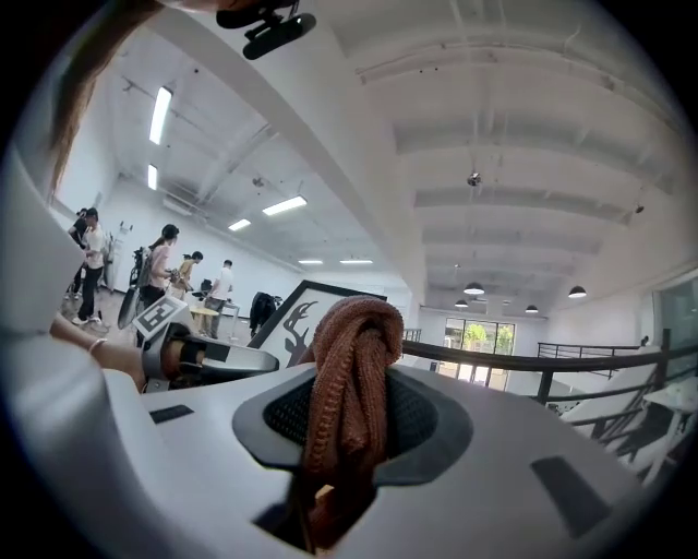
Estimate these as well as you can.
Camera-to-point at (442,214) range?
1: 3.3 meters
2: 5.7 meters

1

Can you tell how far the point at (269,203) is from the camera?
1: 2.1 meters
2: 4.1 meters

2

Is the point at (218,235) set back farther from the camera than the point at (357,211)?
1: Yes
2: No

1

What's the distance to the point at (496,238) from the camera position?
1: 3.3 meters
2: 2.2 meters
3: 1.5 meters

1

